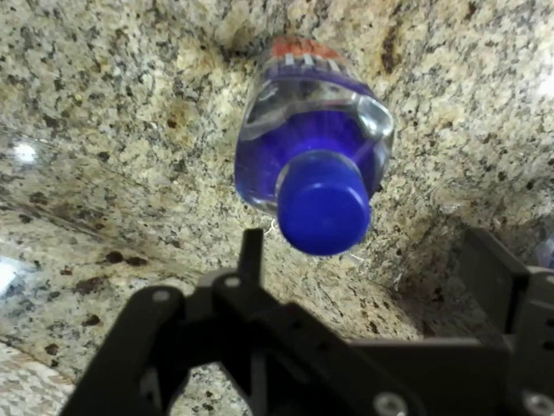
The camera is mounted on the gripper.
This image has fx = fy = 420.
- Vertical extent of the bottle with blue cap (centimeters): 18.1
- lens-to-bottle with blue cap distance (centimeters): 15.1
